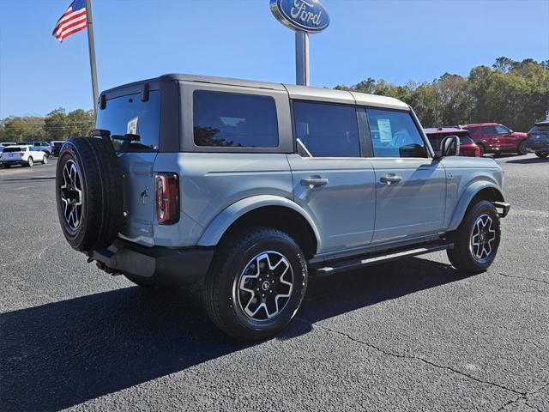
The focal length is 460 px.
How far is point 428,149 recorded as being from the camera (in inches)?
195

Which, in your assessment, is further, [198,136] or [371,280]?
[371,280]

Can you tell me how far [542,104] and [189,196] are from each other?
62.3m

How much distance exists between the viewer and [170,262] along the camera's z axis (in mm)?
3117

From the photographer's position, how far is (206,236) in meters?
3.25

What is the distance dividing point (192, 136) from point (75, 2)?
1888 cm

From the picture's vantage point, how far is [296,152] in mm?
3846

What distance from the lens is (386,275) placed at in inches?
208

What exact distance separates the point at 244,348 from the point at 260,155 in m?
1.48

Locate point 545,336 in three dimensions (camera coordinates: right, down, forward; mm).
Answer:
(2099, 1008, 3547)

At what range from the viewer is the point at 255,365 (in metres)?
3.16

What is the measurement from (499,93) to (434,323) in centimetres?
6466

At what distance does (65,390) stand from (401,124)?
12.8ft

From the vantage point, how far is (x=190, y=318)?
4.03m

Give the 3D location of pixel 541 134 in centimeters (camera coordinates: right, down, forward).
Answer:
(1200, -322, 2055)

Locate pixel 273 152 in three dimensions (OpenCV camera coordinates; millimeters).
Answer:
(-10, -433, 3697)

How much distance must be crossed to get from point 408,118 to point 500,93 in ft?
208

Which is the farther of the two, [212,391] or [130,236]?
[130,236]

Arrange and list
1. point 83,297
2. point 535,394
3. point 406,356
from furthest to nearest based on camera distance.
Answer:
point 83,297
point 406,356
point 535,394

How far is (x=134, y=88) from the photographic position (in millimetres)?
3666

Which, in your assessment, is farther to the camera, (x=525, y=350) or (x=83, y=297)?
(x=83, y=297)

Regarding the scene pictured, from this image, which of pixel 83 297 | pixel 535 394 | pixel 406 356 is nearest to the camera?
pixel 535 394

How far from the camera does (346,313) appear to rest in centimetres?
409
